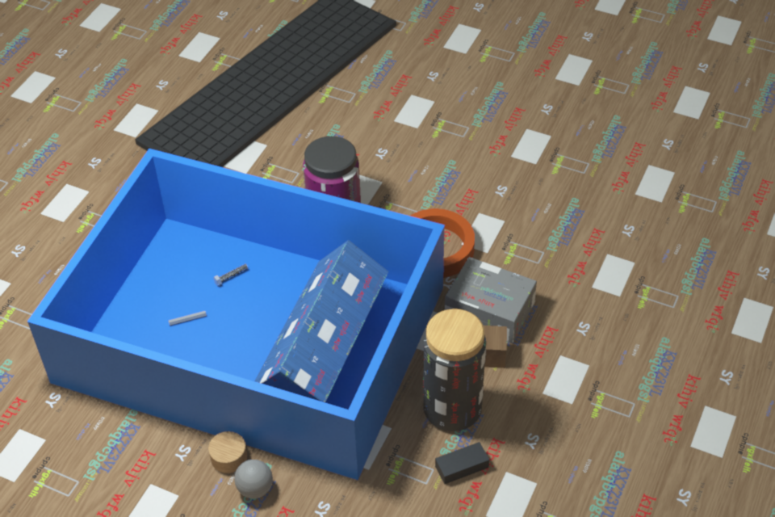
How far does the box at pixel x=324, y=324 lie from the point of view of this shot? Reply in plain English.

The depth of the box at pixel x=324, y=324 is 4.9 feet.

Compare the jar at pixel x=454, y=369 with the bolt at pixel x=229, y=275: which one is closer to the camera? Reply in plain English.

When the jar at pixel x=454, y=369 and the bolt at pixel x=229, y=275 are compared by distance to the camera, the closer is the jar.

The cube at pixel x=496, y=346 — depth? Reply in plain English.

Measured from the camera, the cube at pixel x=496, y=346 is 5.0 feet away.

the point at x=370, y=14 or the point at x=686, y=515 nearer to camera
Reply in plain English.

The point at x=370, y=14 and the point at x=686, y=515 differ in depth, and the closer of them is the point at x=686, y=515.

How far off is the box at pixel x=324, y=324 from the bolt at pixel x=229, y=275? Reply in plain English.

The distance of the bolt at pixel x=229, y=275 from the box at pixel x=324, y=324 is about 0.7 feet.

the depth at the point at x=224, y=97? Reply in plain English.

Measured from the camera, the point at x=224, y=97 is 6.1 feet away.

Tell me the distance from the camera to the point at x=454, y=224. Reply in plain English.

Seen from the camera, the point at x=454, y=224 lies at a depth of 5.5 feet.

